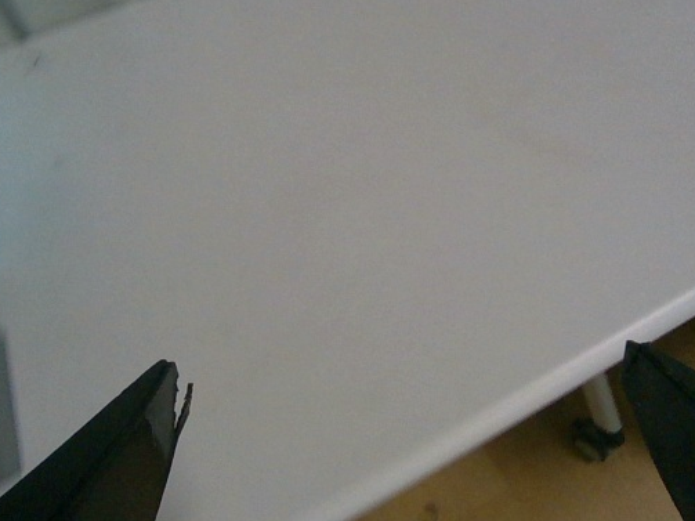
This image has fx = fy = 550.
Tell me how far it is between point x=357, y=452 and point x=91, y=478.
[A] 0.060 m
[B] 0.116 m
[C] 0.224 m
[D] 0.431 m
[C]
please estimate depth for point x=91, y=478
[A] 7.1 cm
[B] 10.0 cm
[A]
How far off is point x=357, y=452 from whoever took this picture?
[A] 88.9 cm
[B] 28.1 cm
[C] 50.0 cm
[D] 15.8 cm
[B]
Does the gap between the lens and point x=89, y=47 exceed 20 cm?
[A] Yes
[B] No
[A]
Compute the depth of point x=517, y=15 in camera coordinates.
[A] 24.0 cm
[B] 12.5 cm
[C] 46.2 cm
[C]
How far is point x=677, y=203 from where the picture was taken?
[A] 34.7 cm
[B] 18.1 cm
[A]
